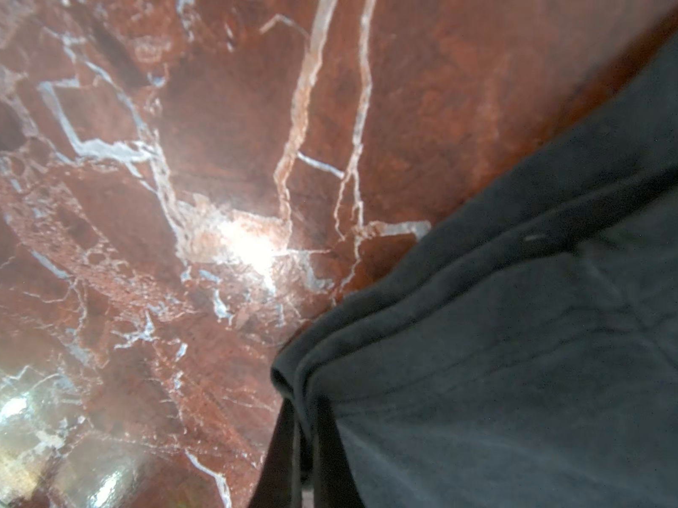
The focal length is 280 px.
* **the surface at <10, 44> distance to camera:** 2.6 inches
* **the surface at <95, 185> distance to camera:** 3.0 inches
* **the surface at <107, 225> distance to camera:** 3.2 inches
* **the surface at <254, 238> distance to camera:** 3.1 inches
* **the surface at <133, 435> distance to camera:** 4.4 inches
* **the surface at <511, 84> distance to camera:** 2.5 inches
